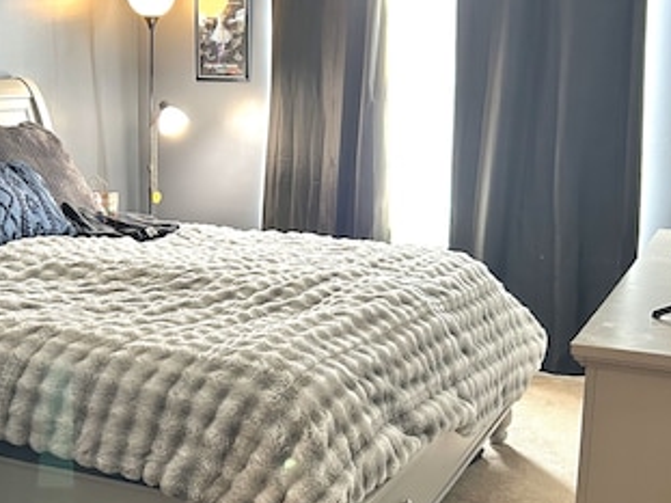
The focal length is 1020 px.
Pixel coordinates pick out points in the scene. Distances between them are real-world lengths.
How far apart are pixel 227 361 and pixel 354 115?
270 centimetres

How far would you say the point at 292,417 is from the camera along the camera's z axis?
6.45 ft

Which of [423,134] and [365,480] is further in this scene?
[423,134]

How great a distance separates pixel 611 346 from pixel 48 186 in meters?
2.35

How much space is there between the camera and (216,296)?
8.55ft

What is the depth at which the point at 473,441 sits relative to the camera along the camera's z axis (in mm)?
3043

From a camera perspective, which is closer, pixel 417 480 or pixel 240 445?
pixel 240 445

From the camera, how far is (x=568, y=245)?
4278 mm

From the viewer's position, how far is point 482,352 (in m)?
2.87

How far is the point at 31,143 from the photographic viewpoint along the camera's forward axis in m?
3.66

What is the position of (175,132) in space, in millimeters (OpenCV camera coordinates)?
(-789, -584, 5002)

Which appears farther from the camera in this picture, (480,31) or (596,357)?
(480,31)

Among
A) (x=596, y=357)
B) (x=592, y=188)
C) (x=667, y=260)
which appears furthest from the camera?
(x=592, y=188)

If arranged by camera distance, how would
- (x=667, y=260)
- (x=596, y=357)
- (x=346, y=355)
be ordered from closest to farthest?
(x=596, y=357) → (x=346, y=355) → (x=667, y=260)

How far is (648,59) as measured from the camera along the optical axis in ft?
13.9

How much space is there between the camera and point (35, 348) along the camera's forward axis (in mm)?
2193

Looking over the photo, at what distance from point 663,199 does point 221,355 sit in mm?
2716

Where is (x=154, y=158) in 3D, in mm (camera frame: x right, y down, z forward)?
(-883, -451, 4924)

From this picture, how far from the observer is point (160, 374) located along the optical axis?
2069 mm

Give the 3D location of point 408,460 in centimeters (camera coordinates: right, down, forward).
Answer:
(16, 46, 226)

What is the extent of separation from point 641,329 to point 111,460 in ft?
3.51

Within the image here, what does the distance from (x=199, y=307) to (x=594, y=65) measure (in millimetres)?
2302

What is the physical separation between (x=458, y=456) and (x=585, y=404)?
112cm
